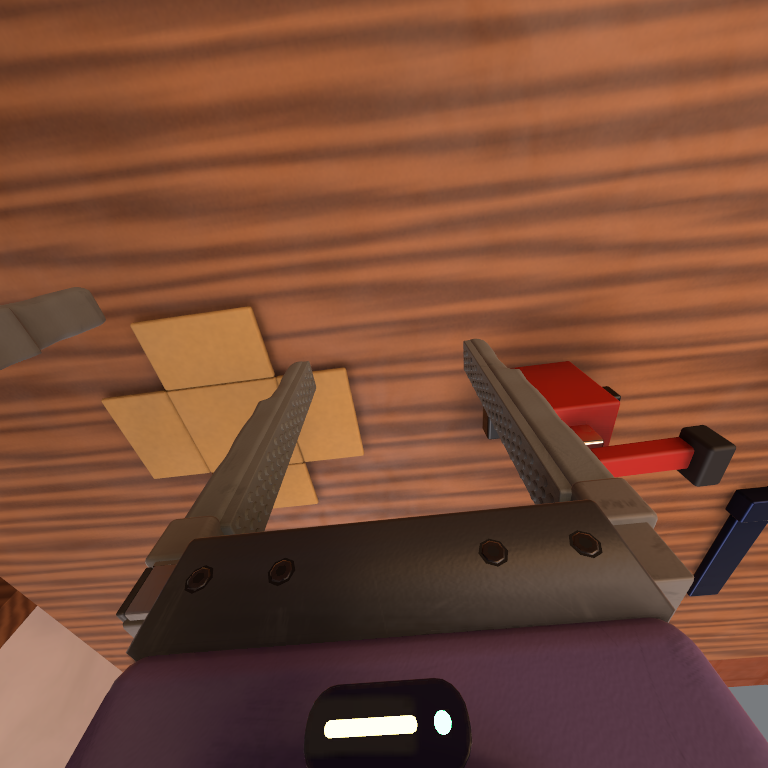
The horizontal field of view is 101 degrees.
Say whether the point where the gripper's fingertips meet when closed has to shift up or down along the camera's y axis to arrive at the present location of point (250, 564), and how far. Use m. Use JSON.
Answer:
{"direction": "down", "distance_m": 0.043}

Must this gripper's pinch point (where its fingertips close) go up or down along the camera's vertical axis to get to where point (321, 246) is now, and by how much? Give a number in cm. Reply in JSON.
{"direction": "up", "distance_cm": 7.0}

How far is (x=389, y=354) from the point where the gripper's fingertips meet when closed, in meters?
0.049

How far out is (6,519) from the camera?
29.4 cm

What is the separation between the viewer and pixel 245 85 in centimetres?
14.8

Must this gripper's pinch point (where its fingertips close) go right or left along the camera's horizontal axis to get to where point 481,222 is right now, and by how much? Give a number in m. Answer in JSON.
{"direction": "right", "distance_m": 0.054}

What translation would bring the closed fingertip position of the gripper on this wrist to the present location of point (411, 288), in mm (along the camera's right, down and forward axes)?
(15, -49, 27)

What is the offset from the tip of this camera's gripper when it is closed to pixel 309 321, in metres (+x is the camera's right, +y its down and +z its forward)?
(-0.050, -0.030, 0.036)

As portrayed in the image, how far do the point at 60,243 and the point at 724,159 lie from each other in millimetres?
367

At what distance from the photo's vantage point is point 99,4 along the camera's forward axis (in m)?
0.135

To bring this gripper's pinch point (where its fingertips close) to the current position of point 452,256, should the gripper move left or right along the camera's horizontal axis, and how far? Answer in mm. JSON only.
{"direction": "right", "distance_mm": 39}

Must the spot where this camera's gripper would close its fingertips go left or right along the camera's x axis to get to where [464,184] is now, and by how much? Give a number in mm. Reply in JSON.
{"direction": "right", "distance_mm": 42}

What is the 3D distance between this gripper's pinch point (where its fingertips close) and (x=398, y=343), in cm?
4.8

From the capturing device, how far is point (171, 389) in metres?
0.221

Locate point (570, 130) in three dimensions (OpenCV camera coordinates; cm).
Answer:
(9.4, -12.8, 15.8)

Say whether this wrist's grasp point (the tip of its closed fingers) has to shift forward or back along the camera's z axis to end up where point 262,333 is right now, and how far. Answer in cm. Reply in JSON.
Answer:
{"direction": "forward", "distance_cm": 4.0}

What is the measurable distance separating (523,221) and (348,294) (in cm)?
10.9

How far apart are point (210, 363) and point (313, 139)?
0.482 ft

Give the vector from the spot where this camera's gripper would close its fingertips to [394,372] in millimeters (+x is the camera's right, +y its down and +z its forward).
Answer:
(6, 2, 55)

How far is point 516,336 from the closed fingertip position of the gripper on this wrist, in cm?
10.0
